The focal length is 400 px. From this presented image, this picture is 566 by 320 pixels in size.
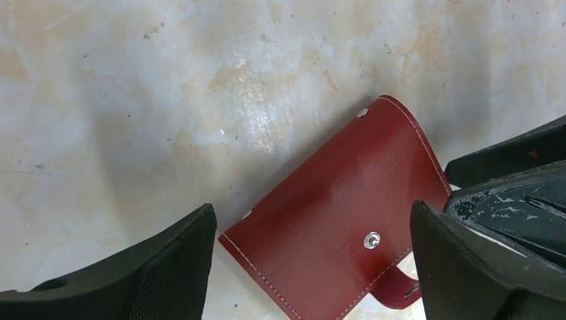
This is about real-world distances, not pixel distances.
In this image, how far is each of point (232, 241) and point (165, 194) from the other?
1.39 inches

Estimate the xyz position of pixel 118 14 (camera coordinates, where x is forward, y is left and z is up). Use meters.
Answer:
(0.145, 0.058, 0.052)

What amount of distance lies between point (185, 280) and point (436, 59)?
18.0cm

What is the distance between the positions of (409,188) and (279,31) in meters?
0.097

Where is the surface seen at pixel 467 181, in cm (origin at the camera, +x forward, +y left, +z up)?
(20.9, -10.1, -1.2)

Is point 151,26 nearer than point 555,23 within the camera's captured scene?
Yes

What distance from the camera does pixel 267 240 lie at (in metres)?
0.173

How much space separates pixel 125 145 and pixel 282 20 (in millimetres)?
83

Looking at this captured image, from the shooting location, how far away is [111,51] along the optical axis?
0.478ft

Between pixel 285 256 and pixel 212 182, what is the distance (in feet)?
0.151

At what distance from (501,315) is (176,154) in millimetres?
126

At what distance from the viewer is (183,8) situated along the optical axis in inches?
6.06

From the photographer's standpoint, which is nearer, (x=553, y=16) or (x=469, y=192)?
(x=469, y=192)

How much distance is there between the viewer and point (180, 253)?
0.350ft

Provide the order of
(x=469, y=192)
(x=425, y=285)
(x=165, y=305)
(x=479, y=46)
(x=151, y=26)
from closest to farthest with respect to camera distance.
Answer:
(x=165, y=305)
(x=425, y=285)
(x=151, y=26)
(x=469, y=192)
(x=479, y=46)

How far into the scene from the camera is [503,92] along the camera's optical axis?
0.250m

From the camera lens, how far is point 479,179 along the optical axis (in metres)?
0.206

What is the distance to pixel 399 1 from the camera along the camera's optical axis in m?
0.199

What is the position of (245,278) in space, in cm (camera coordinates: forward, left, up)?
(18.5, 1.7, -5.5)

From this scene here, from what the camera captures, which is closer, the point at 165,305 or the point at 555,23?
the point at 165,305

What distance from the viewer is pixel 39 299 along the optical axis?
59mm

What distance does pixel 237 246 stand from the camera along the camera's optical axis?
175mm

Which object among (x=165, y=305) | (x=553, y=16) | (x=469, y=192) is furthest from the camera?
(x=553, y=16)
